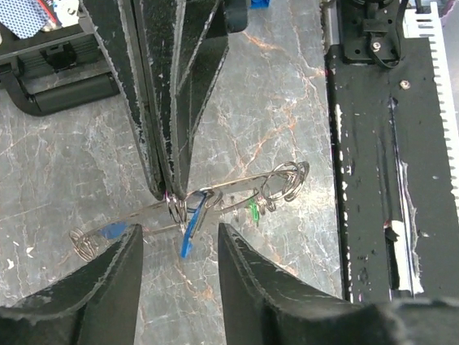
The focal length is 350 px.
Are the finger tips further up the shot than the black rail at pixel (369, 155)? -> no
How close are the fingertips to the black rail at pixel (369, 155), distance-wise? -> 31.3 cm
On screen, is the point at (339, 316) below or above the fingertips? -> below
